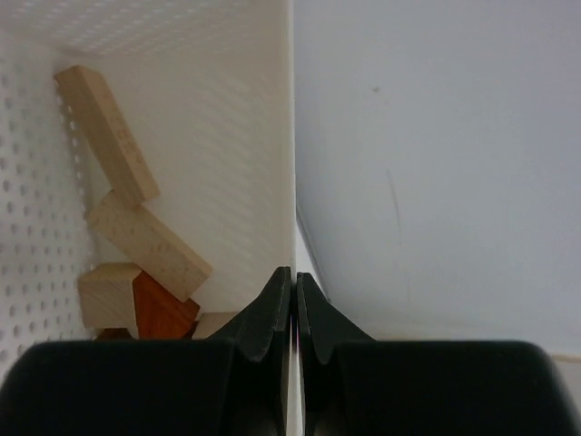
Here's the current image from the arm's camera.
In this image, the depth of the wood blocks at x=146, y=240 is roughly 8.9 in.
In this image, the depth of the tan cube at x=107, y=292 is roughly 8.6 in.
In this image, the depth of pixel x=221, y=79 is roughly 8.2 in.
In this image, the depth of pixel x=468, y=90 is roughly 16.6 in.
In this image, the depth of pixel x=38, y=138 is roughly 7.4 in.
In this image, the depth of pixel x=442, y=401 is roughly 1.2 in.
